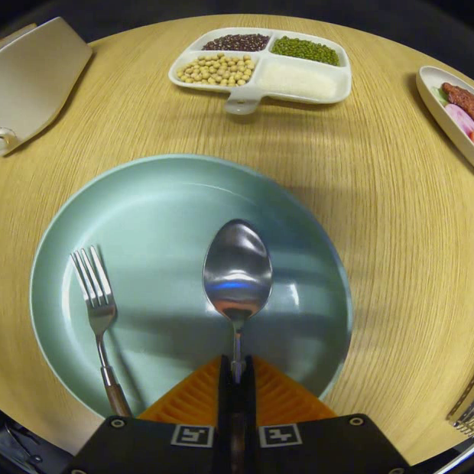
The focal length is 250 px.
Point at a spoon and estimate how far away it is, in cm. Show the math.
Pixel: (236, 276)
Opposite edges: (205, 290), (260, 308)
Apparent size = √((260 − 205)² + (308 − 290)²) = 58 px
Real size ≈ 3.3 cm
Distance from the camera = focal length × real size / apparent size = 250 × 3.3 / 58 = 14.2 cm
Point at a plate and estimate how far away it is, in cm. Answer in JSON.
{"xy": [151, 209], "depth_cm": 15.2}
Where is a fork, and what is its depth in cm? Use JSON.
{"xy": [94, 281], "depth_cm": 15.2}
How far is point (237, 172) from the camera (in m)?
0.131
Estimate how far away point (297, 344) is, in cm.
14.1
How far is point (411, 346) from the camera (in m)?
0.146
